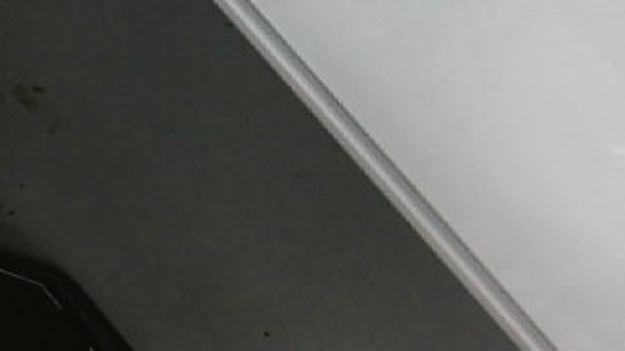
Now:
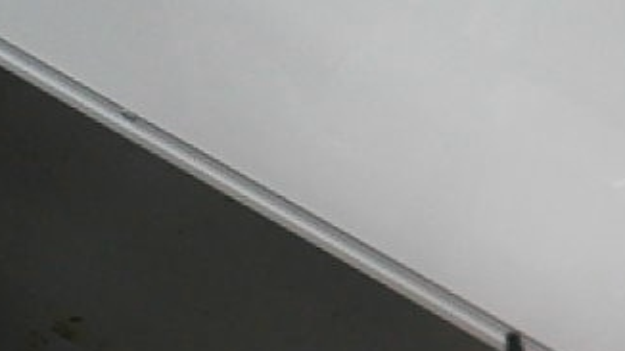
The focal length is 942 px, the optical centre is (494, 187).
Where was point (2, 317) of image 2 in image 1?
out of view
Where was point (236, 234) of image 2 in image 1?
[224, 62]
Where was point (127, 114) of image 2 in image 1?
out of view
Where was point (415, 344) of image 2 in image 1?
[364, 229]
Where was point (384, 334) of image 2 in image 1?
[338, 210]
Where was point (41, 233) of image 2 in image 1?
out of view
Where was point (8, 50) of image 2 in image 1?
out of view
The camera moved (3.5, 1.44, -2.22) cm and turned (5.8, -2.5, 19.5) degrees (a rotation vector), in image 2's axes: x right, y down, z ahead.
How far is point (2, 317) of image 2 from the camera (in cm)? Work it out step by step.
In image 1: out of view, so can't triangulate
Depth by eye: about 115.5 cm
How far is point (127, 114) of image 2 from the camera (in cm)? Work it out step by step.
In image 1: out of view, so can't triangulate
Depth by eye: about 49.9 cm
